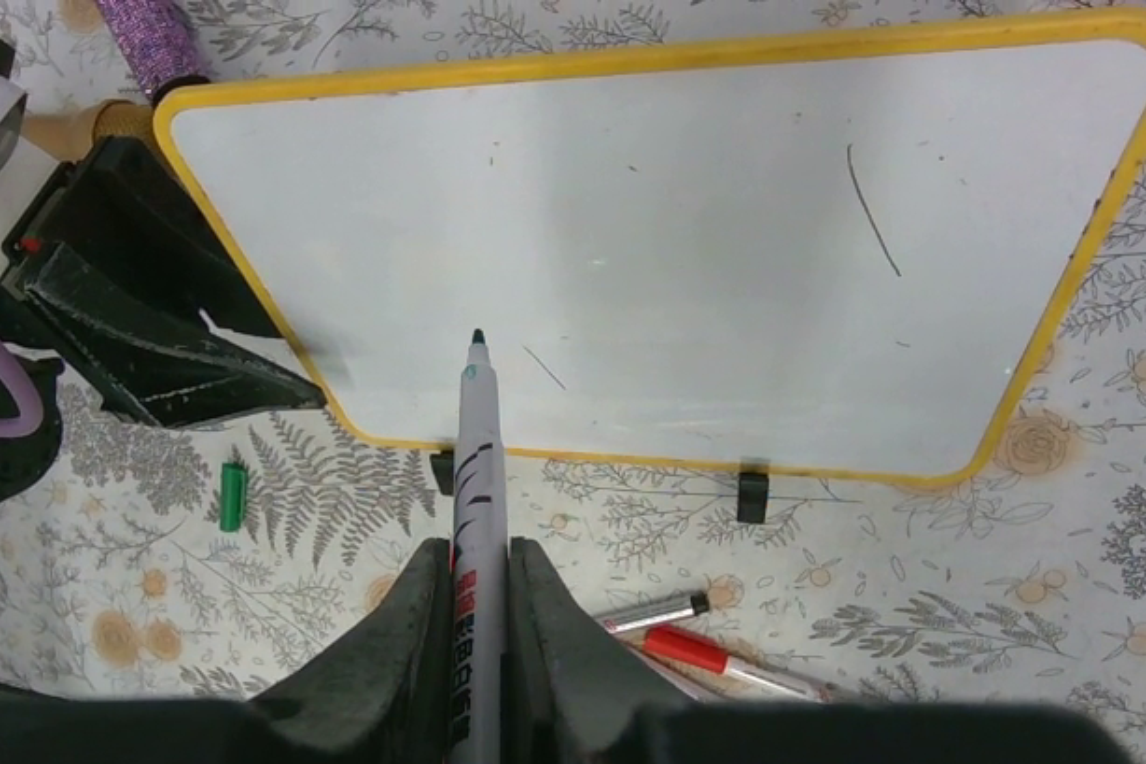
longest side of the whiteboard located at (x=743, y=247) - 270 millimetres.
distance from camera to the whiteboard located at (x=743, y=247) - 264 millimetres.
